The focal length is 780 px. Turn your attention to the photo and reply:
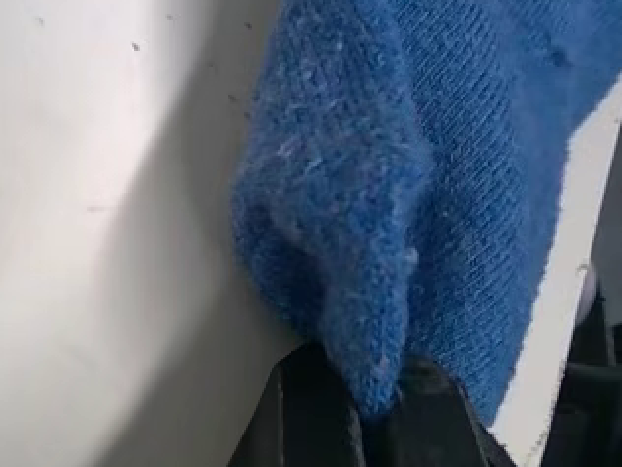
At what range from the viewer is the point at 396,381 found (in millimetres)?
78

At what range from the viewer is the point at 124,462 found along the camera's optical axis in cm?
7.8

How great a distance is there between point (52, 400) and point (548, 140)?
0.079 m

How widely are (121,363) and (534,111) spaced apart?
67 millimetres

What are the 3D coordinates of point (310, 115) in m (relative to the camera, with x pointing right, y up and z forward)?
(0.000, 0.013, 0.087)

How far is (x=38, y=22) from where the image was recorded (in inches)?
3.24

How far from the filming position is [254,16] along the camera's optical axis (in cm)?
10.2

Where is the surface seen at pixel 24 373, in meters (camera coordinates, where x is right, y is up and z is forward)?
(-0.028, -0.014, 0.073)

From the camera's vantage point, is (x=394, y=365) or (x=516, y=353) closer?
(x=394, y=365)

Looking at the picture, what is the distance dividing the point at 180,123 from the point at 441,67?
0.032 m

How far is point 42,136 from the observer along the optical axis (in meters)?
0.080

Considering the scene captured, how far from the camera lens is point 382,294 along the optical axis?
0.080 meters

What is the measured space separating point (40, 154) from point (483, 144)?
0.169 feet

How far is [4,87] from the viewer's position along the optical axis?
3.09 inches

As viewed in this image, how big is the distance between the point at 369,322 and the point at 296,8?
3.8 cm

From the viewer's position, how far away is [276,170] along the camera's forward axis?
8.6 cm

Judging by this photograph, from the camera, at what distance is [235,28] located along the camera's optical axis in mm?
99

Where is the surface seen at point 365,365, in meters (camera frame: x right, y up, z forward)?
(0.005, -0.013, 0.077)

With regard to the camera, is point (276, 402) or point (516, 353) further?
point (516, 353)
